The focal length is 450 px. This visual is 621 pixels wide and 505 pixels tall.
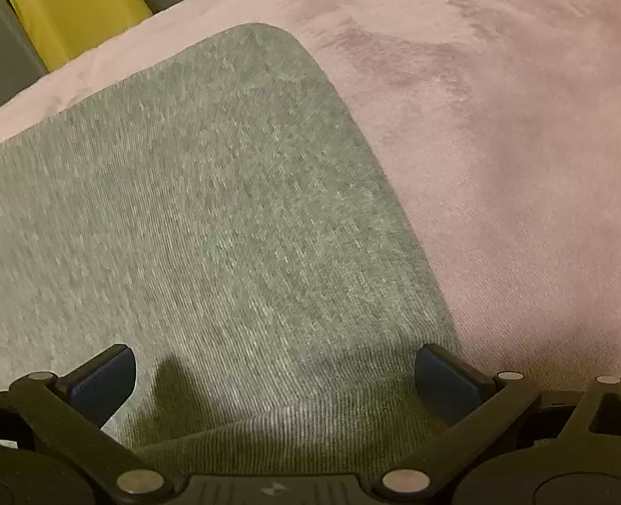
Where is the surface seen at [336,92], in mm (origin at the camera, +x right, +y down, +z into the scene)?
(14, -83, 227)

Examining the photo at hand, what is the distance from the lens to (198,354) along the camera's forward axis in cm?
16.4

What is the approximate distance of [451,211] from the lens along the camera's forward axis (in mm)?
190

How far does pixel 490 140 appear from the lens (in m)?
0.205

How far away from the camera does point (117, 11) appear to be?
887 millimetres

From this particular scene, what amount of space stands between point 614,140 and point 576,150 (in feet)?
0.082

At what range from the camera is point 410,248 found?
0.570 ft

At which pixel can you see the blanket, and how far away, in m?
[569, 124], 0.198 m

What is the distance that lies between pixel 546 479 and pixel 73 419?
0.263 feet

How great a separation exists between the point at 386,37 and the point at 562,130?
0.132 m

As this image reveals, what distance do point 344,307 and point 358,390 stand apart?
0.099 ft

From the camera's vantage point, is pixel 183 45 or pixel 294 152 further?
pixel 183 45

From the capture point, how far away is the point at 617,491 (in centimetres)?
4.9

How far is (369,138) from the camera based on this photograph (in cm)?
22.6

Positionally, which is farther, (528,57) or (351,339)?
(528,57)

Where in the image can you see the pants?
(177, 221)

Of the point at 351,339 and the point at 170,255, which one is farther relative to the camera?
the point at 170,255

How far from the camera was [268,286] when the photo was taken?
0.169m

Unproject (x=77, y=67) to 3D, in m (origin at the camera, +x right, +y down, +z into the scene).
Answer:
(-0.239, -0.192, 0.396)
